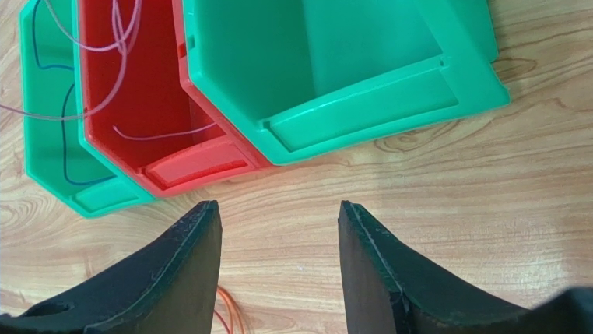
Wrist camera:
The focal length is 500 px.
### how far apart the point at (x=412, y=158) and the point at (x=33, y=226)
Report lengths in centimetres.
54 cm

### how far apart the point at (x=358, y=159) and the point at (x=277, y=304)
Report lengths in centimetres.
10 cm

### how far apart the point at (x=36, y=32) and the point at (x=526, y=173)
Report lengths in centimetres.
39 cm

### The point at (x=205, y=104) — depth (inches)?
9 in

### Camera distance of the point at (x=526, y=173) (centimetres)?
20 cm

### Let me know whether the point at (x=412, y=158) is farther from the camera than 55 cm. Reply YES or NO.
NO

